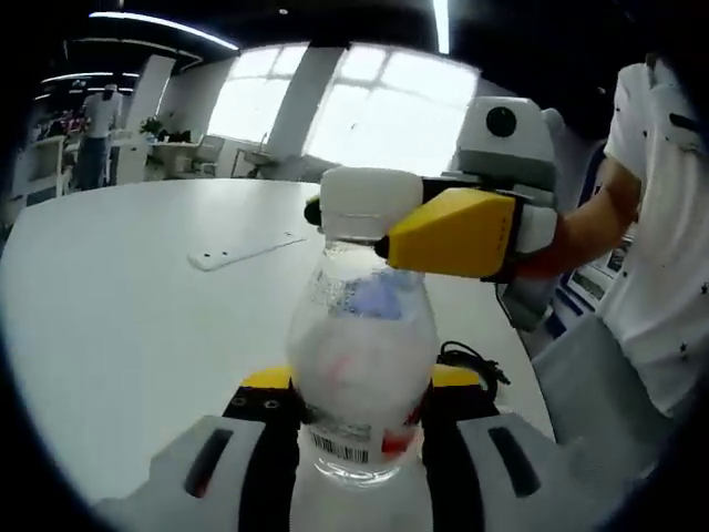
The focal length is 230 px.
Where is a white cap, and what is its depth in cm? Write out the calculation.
Pixel: (362, 200)
Endpoints: (369, 238), (372, 168)
Span in the image = √((372 - 369)² + (238 - 168)²) = 70 px
True span ≈ 2.1 cm
Depth = focal length · true span / span in the image = 230 · 2.1 / 70 = 6.9 cm
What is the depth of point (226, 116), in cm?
294.3
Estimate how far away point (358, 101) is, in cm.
234.6
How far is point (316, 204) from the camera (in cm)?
8.3
